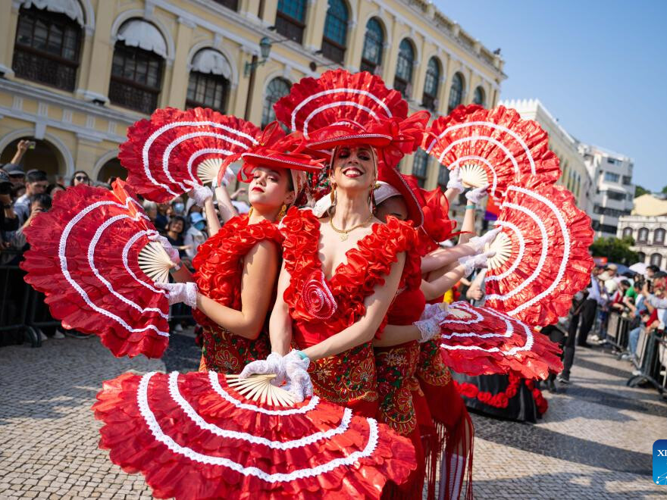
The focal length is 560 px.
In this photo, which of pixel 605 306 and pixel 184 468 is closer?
pixel 184 468

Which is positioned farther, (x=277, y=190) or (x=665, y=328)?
(x=665, y=328)

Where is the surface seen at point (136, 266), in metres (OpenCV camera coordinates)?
(-0.93, 0.08, 2.65)

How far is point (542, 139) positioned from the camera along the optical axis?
3.60 meters

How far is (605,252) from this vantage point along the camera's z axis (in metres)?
61.8

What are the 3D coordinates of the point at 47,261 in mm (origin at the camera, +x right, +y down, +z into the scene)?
(-1264, 52, 2491)

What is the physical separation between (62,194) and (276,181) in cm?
100

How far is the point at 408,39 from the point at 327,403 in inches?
999

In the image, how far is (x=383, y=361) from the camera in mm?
2695

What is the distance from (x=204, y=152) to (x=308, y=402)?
1.98 meters

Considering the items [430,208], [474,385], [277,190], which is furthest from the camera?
[474,385]

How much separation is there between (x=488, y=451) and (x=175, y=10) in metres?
15.4

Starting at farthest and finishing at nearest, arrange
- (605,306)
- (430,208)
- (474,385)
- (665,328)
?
1. (605,306)
2. (665,328)
3. (474,385)
4. (430,208)

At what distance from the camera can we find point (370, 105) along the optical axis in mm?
3574

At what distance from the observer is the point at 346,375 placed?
2.35 m

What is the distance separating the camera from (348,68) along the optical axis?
70.6 ft

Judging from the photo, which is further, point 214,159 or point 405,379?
point 214,159

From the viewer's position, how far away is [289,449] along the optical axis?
182 centimetres

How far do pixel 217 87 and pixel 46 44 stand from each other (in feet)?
17.3

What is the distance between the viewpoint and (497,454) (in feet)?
15.3

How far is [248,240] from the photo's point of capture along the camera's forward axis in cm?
242

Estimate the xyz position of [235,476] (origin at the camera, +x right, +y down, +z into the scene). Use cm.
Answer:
(-30, 68, 170)

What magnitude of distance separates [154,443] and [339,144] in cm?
139
